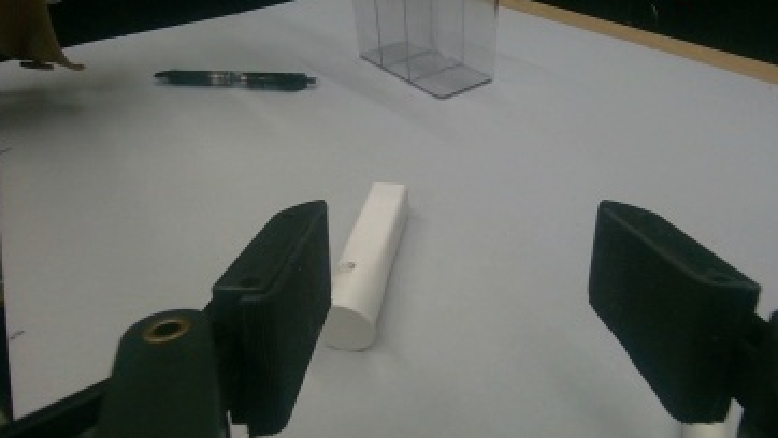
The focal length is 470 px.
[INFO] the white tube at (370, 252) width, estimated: 0.021 meters.
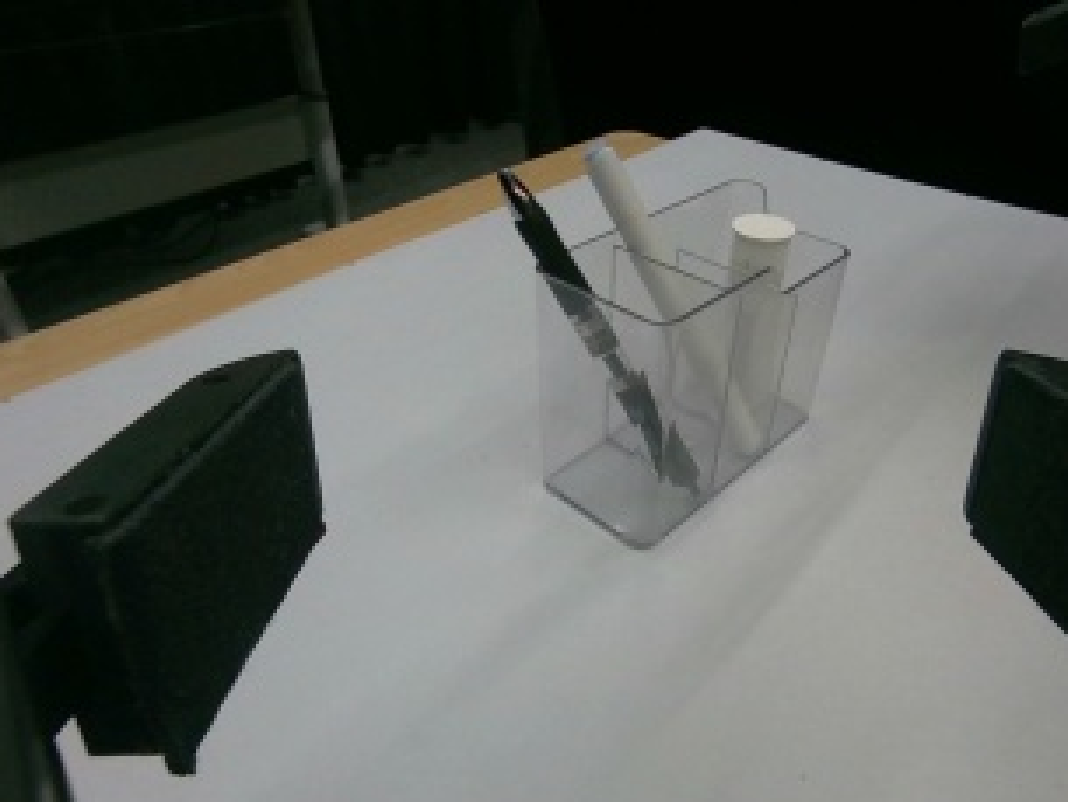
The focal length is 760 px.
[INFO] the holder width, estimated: 0.149 meters.
